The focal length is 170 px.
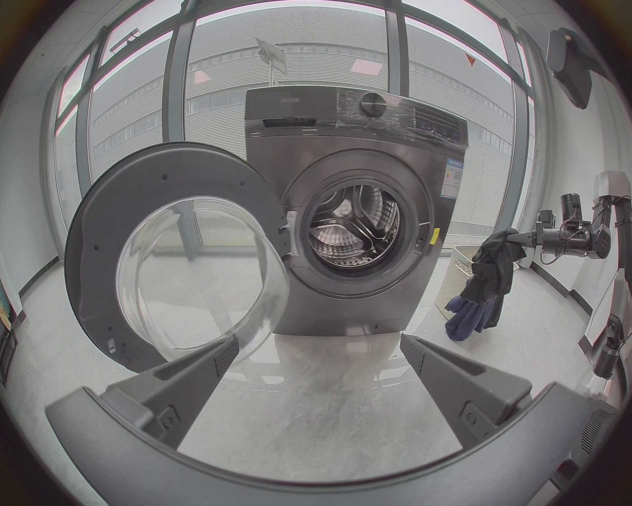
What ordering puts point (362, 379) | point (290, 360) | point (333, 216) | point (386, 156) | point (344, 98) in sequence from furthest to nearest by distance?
1. point (333, 216)
2. point (290, 360)
3. point (362, 379)
4. point (386, 156)
5. point (344, 98)

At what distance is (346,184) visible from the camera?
402 mm

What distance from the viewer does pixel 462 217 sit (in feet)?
4.209

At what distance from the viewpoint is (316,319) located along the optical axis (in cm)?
62.8

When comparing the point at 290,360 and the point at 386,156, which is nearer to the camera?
the point at 386,156

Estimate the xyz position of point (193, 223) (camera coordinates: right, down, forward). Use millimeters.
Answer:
(-184, -45, 222)

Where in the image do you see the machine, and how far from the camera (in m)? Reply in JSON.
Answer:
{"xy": [355, 226], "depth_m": 0.761}

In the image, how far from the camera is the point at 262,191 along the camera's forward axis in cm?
32.0

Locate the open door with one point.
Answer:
(177,258)

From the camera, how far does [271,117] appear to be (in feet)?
1.020

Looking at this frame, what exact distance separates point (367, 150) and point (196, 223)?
1.277 ft

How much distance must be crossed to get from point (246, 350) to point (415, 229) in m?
0.531

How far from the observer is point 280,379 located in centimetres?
52.7

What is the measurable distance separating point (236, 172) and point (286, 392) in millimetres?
660

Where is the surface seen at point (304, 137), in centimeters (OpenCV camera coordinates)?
(-2.6, -26.3, 34.5)

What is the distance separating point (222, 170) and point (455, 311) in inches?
38.70

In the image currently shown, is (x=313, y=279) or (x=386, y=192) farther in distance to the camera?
(x=313, y=279)

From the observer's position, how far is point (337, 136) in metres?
0.344

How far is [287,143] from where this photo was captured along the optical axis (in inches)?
13.84
